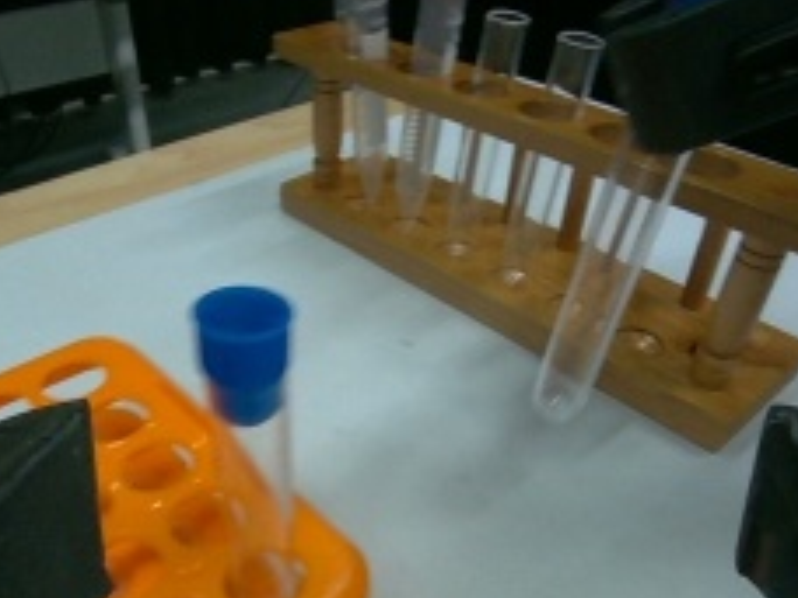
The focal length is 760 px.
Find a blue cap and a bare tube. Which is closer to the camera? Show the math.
Blue cap: at (243, 316), depth ≈ 12.2 cm
Bare tube: at (631, 211), depth ≈ 15.0 cm
Comparison: 12.2 < 15.0
Answer: blue cap
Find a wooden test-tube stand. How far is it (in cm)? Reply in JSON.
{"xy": [698, 368], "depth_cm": 26.6}
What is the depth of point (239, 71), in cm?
237.9
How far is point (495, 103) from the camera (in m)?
0.276
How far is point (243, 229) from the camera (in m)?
0.376
